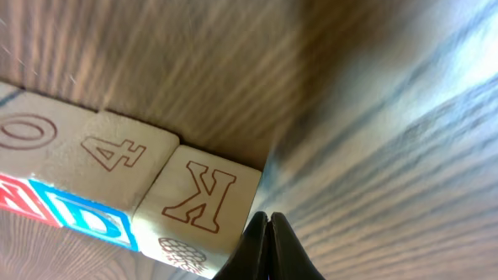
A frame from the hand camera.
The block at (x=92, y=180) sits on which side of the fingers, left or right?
Going by the photo, left.
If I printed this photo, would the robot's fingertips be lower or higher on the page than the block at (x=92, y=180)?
In the photo, the robot's fingertips appear lower than the block at (x=92, y=180).
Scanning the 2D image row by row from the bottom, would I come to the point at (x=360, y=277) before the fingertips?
Yes.
